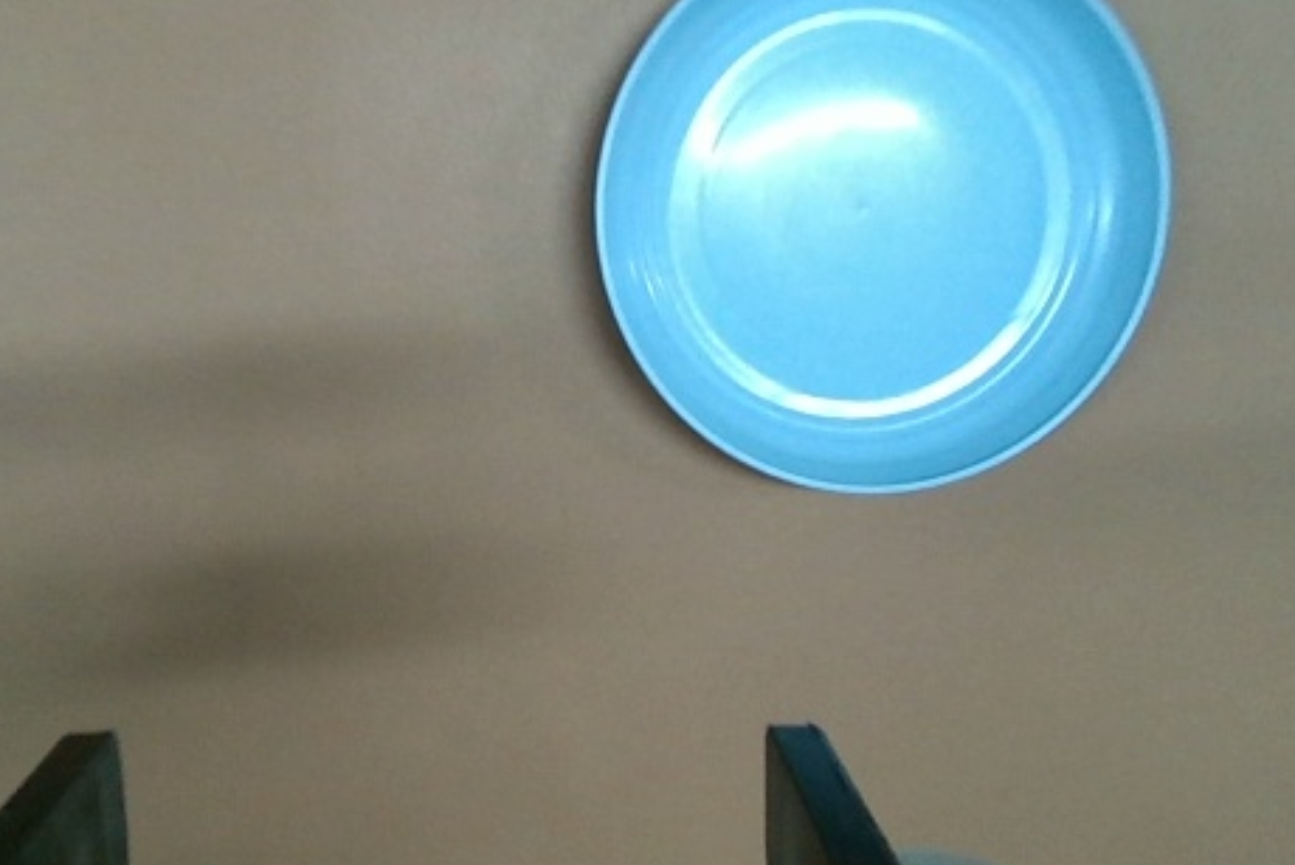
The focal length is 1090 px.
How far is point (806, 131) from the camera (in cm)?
38.7
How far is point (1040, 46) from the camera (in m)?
0.379
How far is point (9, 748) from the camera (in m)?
0.408
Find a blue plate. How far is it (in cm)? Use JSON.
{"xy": [885, 207], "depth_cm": 39.0}
